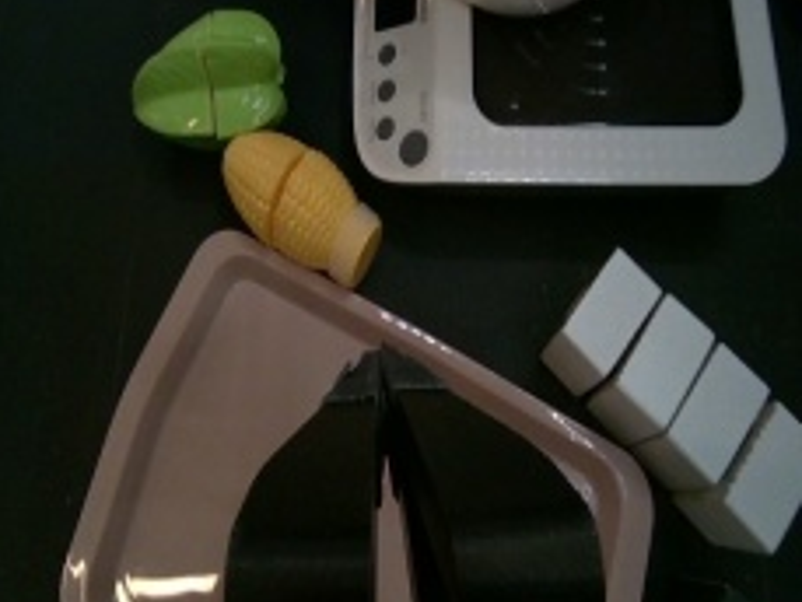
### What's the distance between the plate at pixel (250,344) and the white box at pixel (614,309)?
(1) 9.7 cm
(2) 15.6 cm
2

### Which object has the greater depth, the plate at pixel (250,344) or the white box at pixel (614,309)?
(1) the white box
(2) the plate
2

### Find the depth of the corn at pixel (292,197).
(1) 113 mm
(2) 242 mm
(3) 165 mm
2

